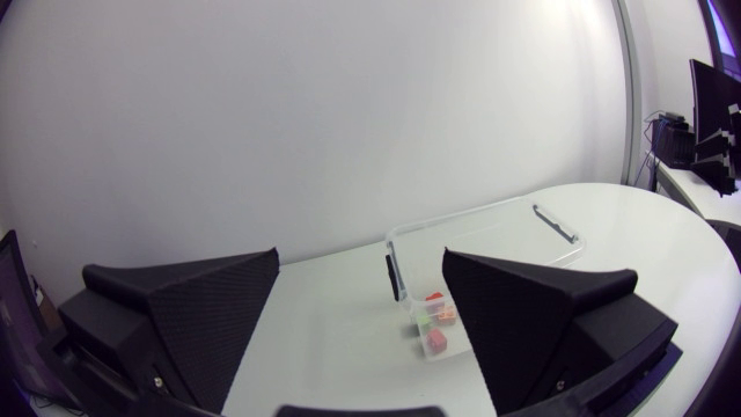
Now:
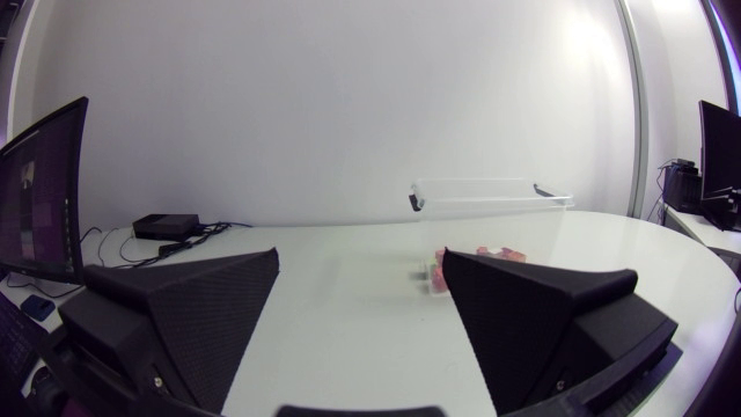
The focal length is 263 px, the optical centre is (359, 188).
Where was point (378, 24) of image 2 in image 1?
[314, 8]
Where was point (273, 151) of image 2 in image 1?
[223, 190]
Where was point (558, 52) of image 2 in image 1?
[540, 10]
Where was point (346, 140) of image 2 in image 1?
[302, 162]
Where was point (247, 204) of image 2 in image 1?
[212, 250]
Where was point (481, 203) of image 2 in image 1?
hidden
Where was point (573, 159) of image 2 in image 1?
[563, 128]
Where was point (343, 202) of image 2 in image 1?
[313, 229]
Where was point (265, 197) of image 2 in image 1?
[229, 240]
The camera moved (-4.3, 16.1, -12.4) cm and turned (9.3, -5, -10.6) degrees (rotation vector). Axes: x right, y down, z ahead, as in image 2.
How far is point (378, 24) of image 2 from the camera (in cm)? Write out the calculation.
In image 1: (314, 8)
Lens distortion: too large to triangulate
Estimated depth: about 68.9 cm
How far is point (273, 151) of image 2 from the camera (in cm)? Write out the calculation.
In image 1: (223, 190)
Lens distortion: too large to triangulate
Estimated depth: about 76.6 cm
